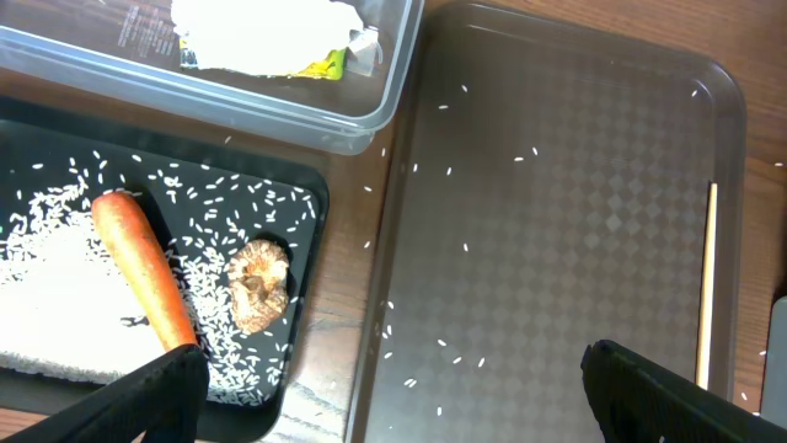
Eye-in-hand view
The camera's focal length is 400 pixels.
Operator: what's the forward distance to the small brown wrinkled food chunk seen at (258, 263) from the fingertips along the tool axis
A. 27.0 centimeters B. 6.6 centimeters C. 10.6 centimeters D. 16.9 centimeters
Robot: D
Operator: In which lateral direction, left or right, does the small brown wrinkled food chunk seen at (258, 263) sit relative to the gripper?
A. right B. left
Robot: B
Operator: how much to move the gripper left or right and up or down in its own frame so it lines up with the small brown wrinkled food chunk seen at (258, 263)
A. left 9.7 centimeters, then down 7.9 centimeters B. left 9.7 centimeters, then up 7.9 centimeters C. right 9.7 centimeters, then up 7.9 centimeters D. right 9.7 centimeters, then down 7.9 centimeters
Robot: A
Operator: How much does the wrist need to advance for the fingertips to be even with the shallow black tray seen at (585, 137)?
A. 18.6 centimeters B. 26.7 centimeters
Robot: B
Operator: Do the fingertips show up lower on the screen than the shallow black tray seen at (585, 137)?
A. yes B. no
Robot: A
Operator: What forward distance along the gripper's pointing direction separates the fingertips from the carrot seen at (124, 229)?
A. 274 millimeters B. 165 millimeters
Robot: B
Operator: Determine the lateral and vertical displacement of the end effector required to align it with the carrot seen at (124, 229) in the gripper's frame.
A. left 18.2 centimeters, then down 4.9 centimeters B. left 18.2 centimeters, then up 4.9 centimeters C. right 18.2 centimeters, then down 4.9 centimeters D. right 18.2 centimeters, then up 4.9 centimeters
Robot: A
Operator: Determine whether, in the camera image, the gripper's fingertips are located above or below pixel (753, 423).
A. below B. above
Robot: B
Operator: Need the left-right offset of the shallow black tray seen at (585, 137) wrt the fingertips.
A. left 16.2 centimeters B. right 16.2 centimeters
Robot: B
